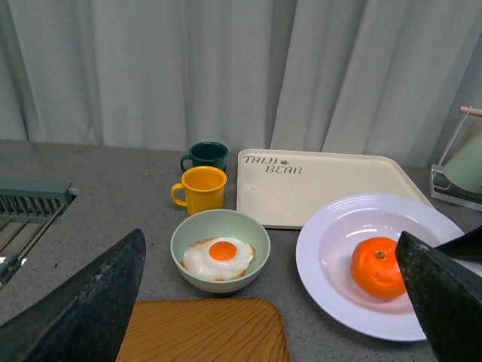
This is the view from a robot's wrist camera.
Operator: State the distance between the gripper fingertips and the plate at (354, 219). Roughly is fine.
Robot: I estimate 42 cm.
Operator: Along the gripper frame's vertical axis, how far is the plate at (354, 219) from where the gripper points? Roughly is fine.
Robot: The gripper should go 22 cm down.
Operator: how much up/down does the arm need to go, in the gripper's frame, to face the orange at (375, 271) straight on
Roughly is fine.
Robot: Around 21 cm down, I think.
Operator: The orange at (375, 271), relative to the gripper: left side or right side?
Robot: Right for the orange at (375, 271).
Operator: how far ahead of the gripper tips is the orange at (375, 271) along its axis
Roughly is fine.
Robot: It's 19 cm.
